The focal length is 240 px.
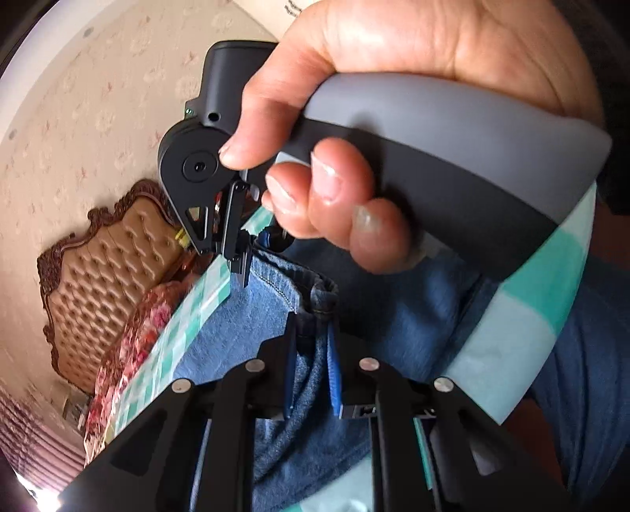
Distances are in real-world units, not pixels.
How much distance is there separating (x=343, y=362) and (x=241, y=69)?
0.12 m

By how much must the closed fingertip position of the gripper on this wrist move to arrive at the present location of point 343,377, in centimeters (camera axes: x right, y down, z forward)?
(1.0, 0.2, -6.1)

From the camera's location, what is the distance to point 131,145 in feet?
3.62

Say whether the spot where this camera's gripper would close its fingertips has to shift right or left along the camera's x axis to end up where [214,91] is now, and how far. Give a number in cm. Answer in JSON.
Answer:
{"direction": "left", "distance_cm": 4.4}

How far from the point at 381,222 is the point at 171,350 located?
465 millimetres

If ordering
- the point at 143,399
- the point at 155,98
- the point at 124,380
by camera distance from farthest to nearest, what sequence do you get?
the point at 155,98 > the point at 124,380 > the point at 143,399

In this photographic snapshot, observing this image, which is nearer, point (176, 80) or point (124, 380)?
point (124, 380)

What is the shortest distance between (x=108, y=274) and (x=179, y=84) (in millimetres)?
1346

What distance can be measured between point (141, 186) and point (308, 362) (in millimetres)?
1584

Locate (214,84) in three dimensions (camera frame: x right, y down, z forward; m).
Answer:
(-0.044, -0.078, 0.080)

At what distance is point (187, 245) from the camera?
1.26 meters

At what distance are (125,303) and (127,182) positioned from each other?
81.6 centimetres

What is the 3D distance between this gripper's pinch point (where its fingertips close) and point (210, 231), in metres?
0.10

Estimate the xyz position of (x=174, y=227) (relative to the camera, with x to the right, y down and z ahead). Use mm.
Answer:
(-860, -200, 1321)

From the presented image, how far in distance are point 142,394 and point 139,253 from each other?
1.19 metres

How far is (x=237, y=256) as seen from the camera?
199 mm

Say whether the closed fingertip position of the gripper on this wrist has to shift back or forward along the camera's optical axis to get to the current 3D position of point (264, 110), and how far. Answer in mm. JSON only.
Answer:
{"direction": "back", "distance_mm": 61}

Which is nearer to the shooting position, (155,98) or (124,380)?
(124,380)

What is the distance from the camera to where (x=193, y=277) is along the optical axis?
48.91 inches

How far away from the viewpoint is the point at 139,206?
46.65 inches

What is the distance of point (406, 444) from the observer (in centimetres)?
4.1

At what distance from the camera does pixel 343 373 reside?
71mm

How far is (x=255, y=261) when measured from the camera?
195mm

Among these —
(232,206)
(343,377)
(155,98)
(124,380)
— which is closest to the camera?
(343,377)

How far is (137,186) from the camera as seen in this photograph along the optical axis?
1.17m

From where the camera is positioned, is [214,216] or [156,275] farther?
[156,275]

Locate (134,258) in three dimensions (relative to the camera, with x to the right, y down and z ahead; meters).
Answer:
(-1.152, -0.010, 1.255)
